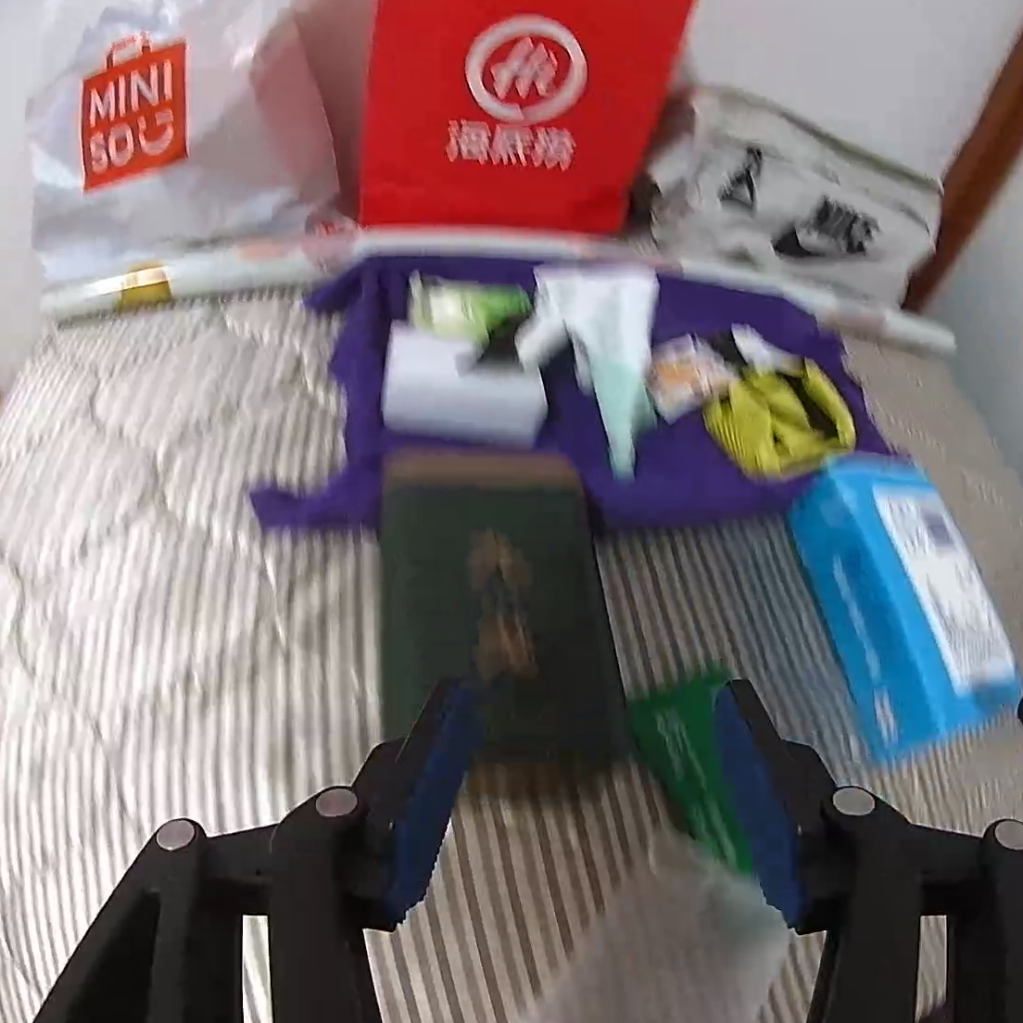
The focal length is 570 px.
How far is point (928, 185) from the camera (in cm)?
45.1
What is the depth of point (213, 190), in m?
0.255
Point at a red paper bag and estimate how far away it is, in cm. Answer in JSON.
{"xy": [528, 85], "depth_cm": 30.9}
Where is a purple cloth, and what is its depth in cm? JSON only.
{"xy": [688, 483], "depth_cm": 27.4}
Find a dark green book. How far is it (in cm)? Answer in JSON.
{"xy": [492, 591], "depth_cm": 18.6}
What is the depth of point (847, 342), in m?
0.505
